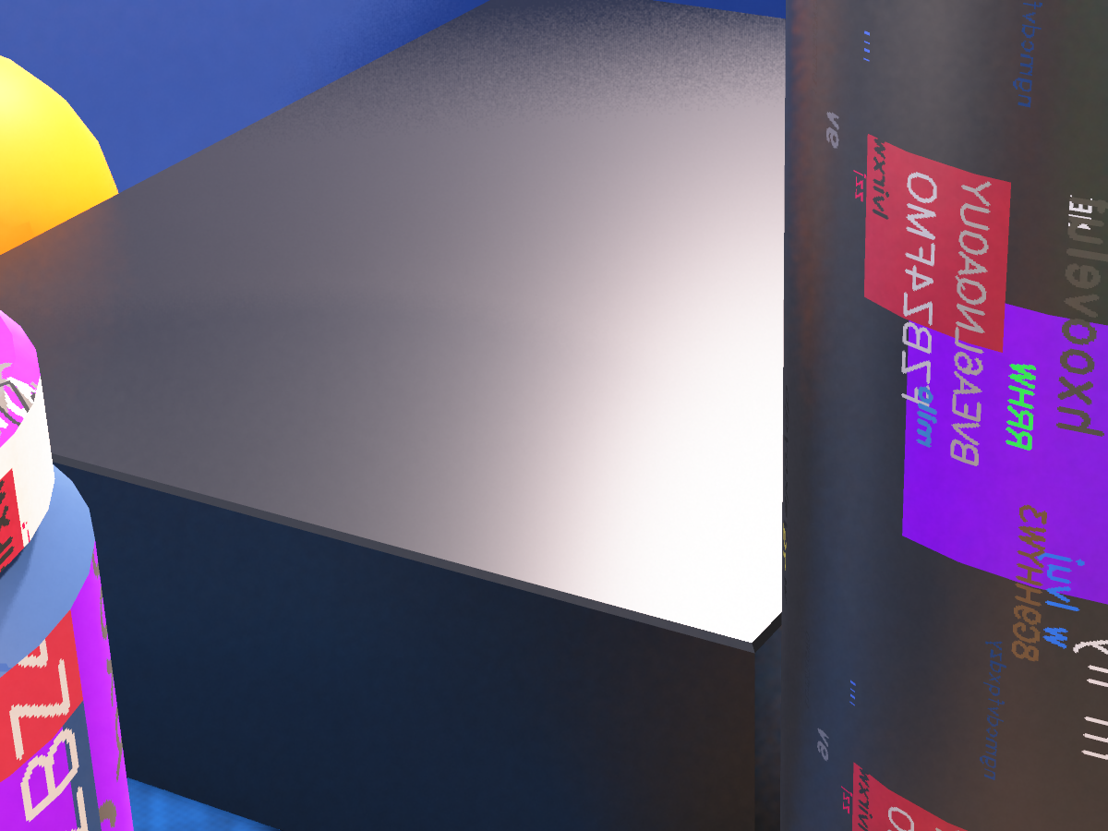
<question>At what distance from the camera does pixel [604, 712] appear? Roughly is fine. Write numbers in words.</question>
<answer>Thirty-two centimetres.</answer>
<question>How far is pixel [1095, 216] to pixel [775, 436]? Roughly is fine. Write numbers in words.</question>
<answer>Fourteen centimetres.</answer>
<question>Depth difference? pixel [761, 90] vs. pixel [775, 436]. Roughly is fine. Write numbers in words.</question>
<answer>Thirteen centimetres.</answer>
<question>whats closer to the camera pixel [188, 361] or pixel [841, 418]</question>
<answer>Pixel [841, 418].</answer>
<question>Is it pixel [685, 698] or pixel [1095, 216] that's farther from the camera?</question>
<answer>Pixel [685, 698].</answer>
